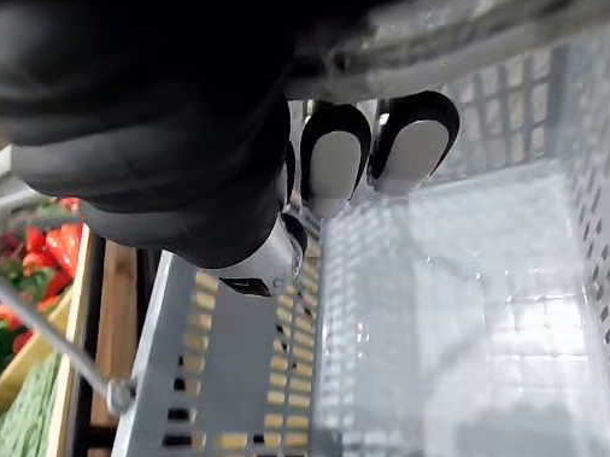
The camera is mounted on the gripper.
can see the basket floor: YES.
